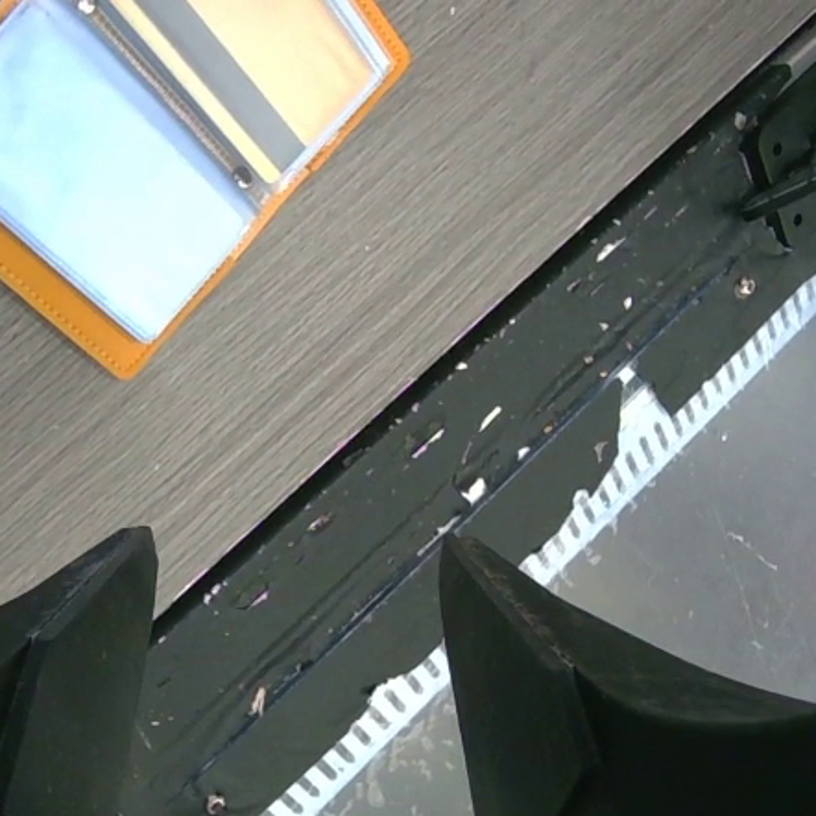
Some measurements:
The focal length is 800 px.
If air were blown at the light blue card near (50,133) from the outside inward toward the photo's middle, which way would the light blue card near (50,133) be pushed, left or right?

right

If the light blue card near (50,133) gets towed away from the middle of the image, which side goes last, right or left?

right

